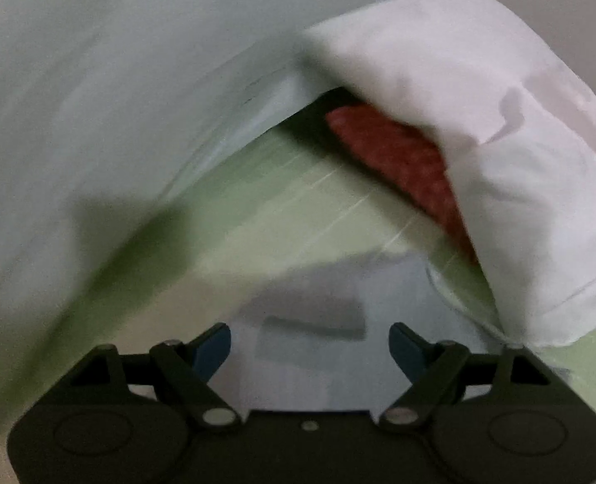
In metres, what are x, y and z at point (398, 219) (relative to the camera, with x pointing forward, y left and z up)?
(0.245, -0.083, 0.019)

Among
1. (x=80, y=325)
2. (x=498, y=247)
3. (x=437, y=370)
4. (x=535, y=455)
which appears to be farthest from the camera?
(x=80, y=325)

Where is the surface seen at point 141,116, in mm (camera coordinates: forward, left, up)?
(174, 104, 83)

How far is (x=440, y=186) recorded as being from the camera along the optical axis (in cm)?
20.9

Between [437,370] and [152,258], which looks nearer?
[437,370]

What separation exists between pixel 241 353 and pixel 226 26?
225mm

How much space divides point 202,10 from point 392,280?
229mm

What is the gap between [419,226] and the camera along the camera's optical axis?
0.781 ft

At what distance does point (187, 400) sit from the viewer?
0.060 metres

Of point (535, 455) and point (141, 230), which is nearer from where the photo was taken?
point (535, 455)

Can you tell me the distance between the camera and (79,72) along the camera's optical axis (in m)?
0.120

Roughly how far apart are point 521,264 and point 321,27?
0.256 metres

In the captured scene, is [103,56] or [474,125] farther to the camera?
[474,125]

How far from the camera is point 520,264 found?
6.04 inches

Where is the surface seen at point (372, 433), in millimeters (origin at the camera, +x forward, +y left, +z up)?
(49, -14, -36)

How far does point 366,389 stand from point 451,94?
0.666 ft

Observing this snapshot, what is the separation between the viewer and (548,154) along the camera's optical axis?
15.8cm

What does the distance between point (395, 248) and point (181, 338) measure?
17.1cm

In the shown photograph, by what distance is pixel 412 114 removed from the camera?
19.3cm

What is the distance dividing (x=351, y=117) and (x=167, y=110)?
156 millimetres

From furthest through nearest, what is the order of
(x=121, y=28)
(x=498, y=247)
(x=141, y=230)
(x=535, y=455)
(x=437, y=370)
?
1. (x=141, y=230)
2. (x=498, y=247)
3. (x=121, y=28)
4. (x=437, y=370)
5. (x=535, y=455)

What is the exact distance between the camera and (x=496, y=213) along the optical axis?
163 mm

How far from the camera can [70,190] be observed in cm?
15.5
